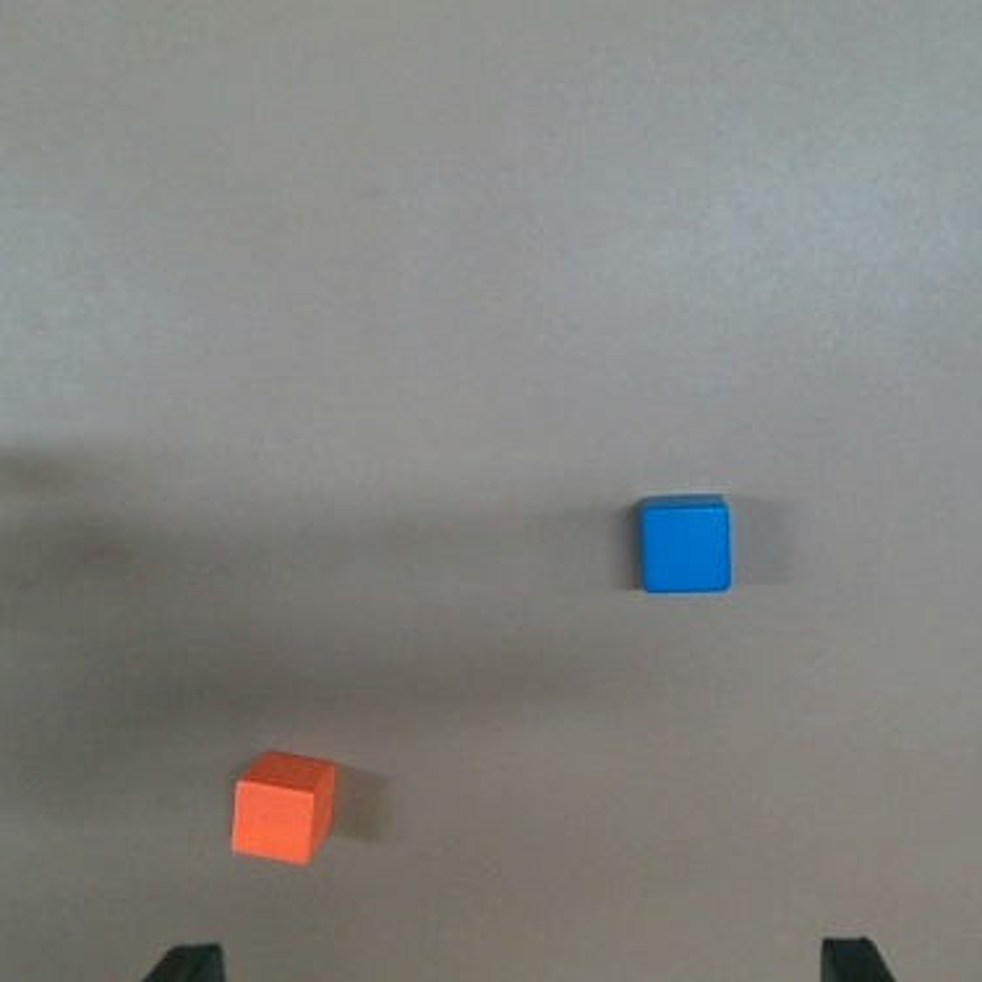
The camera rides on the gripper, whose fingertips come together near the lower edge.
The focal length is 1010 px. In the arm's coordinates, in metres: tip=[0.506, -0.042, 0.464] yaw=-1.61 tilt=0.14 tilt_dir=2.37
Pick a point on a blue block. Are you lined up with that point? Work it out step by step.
Blue block: pixel (685, 526)
Going straight down, the gripper lands at: (636, 519)
Error right in the image ≈ 0.029 m
Error up in the image ≈ 0.002 m
Image right, in the arm's axes = (cos(yaw), sin(yaw)) = (cos(-1.61), sin(-1.61)) = (-0.039, -0.999)
Image up, in the arm's axes = (-sin(yaw), cos(yaw)) = (0.999, -0.039)
Move = error right × image right + error up × image up = 0.029 × (-0.039, -0.999) + 0.002 × (0.999, -0.039) = (0.001, -0.029) m
New position = tip + move = (0.506, -0.042) + (0.001, -0.029) = (0.507, -0.071) m
Distance to move = √(0.001² + (-0.029)²) = 0.029 m
Lined up (within 0.02 m)? 0.029 ≥ 0.02, so no
